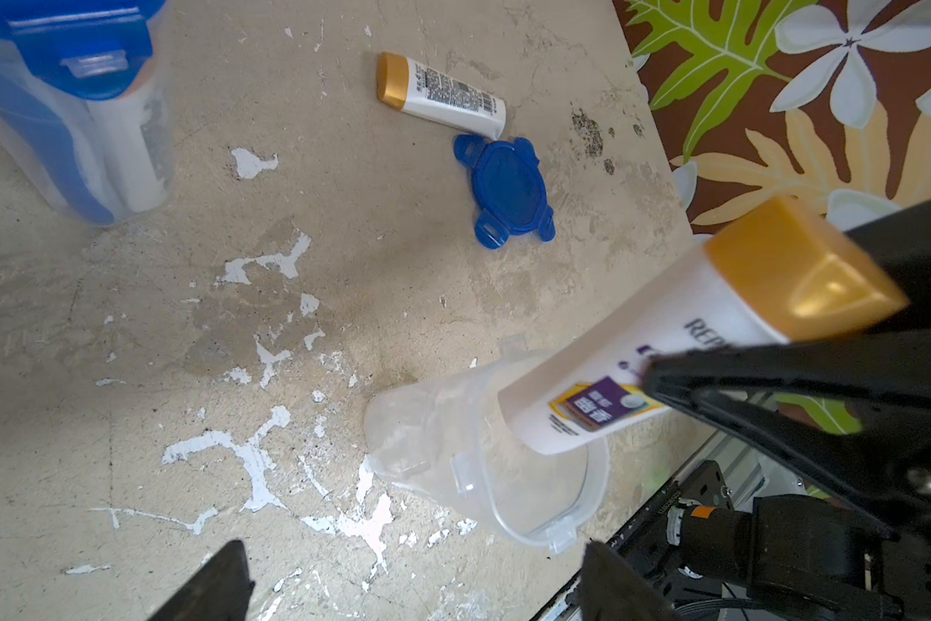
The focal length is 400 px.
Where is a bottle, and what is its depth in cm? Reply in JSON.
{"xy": [416, 89], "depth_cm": 32.1}
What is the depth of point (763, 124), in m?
0.501
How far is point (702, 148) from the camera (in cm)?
55.9
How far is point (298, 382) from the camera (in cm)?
26.4
